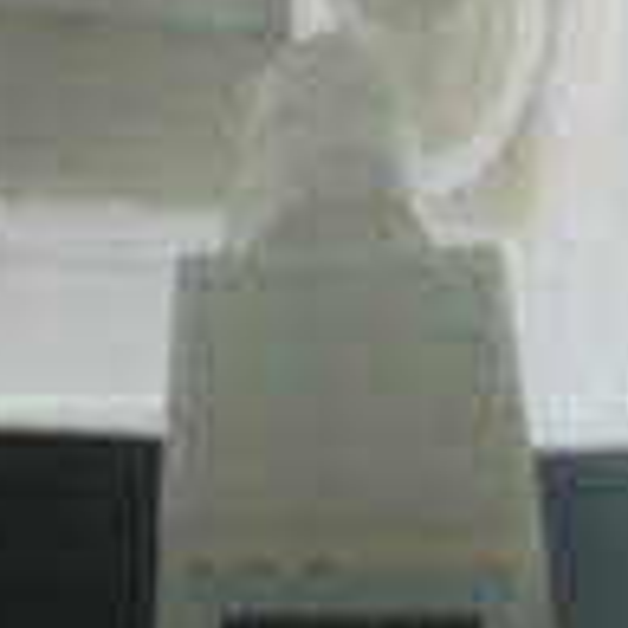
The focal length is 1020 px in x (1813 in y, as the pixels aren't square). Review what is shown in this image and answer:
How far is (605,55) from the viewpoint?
0.137 m

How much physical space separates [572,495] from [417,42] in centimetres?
8.8

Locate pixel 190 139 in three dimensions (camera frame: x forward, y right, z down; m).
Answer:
(0.153, -0.019, -0.015)

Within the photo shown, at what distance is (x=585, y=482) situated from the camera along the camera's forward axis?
0.708ft

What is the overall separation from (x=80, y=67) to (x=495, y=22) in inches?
2.48

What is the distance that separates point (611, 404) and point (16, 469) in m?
0.117

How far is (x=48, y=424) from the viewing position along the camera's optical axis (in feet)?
0.525

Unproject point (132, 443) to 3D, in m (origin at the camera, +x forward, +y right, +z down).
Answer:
(0.207, -0.037, 0.015)

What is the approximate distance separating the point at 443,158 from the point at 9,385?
0.069m

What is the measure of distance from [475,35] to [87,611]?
0.412 ft

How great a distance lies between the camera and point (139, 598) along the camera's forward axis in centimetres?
22.6

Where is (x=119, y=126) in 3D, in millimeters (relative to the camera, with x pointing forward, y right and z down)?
(153, -29, -16)

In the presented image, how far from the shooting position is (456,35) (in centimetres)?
14.8

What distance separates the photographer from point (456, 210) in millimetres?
151

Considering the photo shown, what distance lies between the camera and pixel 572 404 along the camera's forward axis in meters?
0.164

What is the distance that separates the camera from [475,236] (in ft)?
0.493

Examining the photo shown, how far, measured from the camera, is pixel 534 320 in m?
0.156

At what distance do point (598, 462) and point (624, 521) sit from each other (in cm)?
1.3
